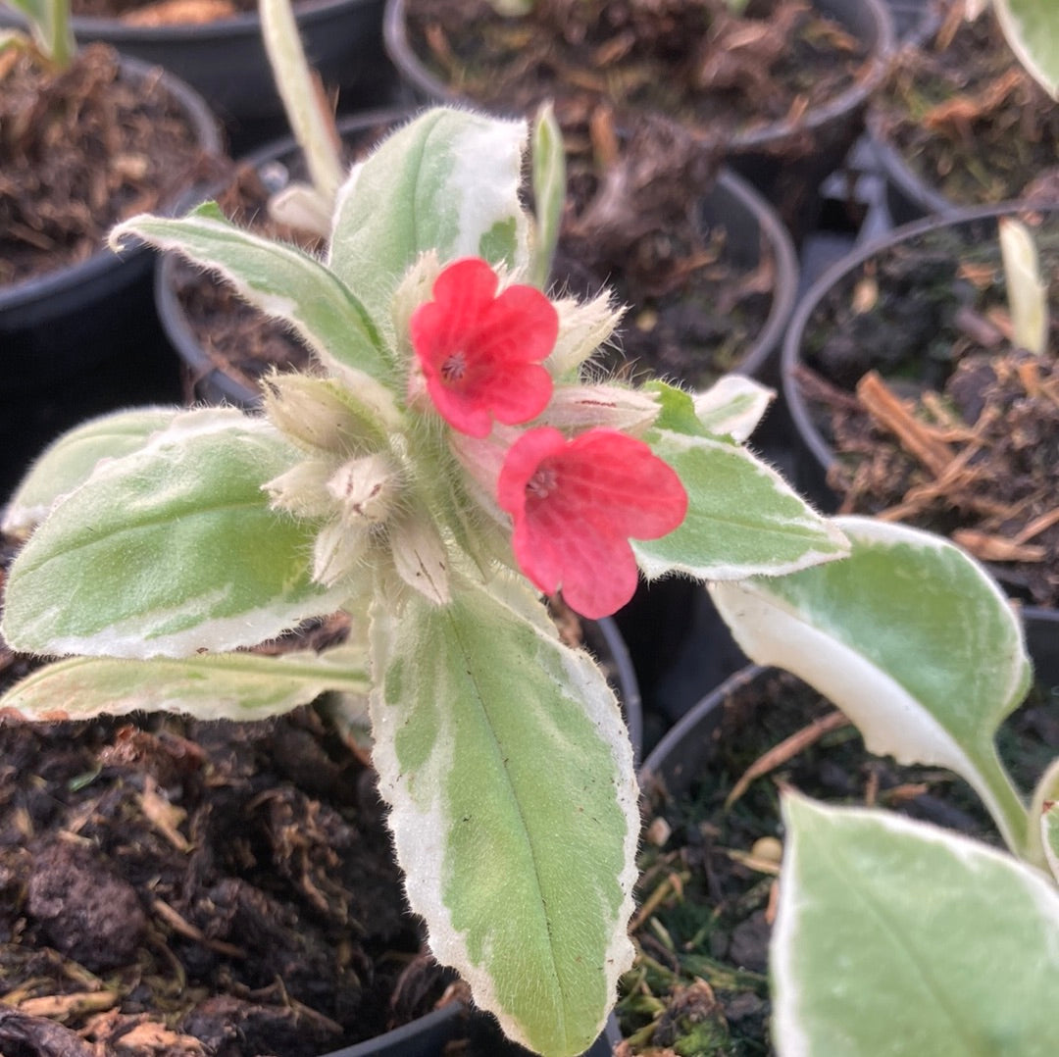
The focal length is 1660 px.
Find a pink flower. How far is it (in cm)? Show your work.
Pixel: (585, 512)
Opposite edges: (575, 437), (603, 616)
Size in the image = √((603 - 575)² + (616 - 437)²) = 181 px
Physical size ≈ 1.6 cm
Depth = focal length · physical size / size in the image = 1660 · 1.6 / 181 = 14.7 cm
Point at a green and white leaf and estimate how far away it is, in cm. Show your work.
Pixel: (898, 650)
Opposite edges: (758, 578), (1025, 822)
Size in the image = √((1025 - 758)² + (822 - 578)²) = 362 px
Physical size ≈ 4.0 cm
Depth = focal length · physical size / size in the image = 1660 · 4.0 / 362 = 18.3 cm
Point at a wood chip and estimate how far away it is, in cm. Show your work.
Pixel: (785, 752)
Opposite edges: (725, 800), (841, 713)
Size in the image = √((841 - 725)² + (800 - 713)²) = 145 px
Physical size ≈ 1.7 cm
Depth = focal length · physical size / size in the image = 1660 · 1.7 / 145 = 19.5 cm
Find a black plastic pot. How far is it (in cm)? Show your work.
Pixel: (716, 212)
Opposite edges: (160, 307), (790, 249)
Size in the image = √((790 - 160)² + (307 - 249)²) = 633 px
Physical size ≈ 9.8 cm
Depth = focal length · physical size / size in the image = 1660 · 9.8 / 633 = 25.7 cm
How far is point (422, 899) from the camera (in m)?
0.156
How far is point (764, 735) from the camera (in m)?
0.203
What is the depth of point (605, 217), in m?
0.249
